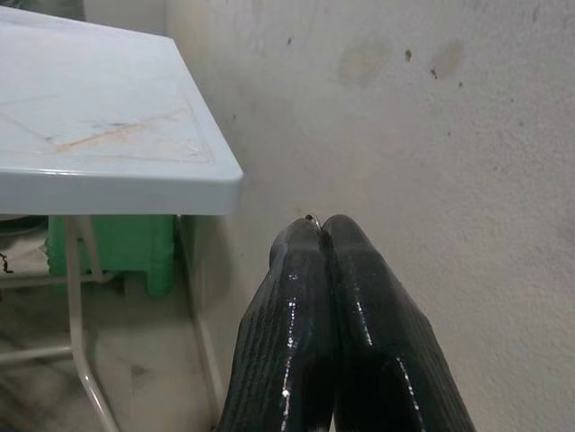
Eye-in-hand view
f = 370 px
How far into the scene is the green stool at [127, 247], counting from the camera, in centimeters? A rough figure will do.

98 cm

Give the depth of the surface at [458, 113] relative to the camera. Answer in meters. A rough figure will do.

0.25 m

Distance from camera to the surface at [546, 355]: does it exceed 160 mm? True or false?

True

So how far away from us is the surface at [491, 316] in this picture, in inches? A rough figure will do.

9 in

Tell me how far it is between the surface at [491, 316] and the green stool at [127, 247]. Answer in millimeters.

941 mm

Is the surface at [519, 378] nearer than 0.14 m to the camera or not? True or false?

False

